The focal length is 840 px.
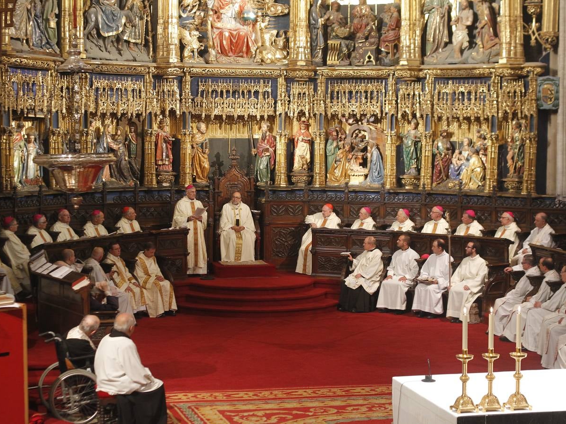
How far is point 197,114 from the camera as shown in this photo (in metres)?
17.6

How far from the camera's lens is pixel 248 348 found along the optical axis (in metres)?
12.2

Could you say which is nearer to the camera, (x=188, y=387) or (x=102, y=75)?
(x=188, y=387)

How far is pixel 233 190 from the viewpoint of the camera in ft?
57.2

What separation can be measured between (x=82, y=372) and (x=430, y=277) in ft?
25.5

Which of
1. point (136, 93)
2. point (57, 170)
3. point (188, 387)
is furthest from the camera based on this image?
point (136, 93)

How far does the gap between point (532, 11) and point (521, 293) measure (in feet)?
20.1

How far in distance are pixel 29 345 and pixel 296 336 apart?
13.0 feet

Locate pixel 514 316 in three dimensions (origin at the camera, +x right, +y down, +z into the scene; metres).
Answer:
(3.45, 1.57, 12.56)

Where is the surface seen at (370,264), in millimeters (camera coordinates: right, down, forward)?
(1580, 955, 15268)

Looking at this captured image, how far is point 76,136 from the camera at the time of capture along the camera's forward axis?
26.3 feet

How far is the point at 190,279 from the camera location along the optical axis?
15865 millimetres

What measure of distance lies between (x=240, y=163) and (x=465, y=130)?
4789 mm

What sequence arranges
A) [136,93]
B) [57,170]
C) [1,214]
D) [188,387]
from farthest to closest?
1. [136,93]
2. [1,214]
3. [188,387]
4. [57,170]

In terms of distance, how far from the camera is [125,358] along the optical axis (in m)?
8.11

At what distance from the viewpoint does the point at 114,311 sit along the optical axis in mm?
11492

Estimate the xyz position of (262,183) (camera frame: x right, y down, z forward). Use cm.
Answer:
(-44, -59, 1778)

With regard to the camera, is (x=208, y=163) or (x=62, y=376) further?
(x=208, y=163)

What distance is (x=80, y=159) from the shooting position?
7.86m

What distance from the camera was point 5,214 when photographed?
14.3 metres

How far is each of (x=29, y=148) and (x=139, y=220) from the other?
2.77 metres

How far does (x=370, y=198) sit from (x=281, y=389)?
818 centimetres

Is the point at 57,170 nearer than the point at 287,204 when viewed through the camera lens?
Yes
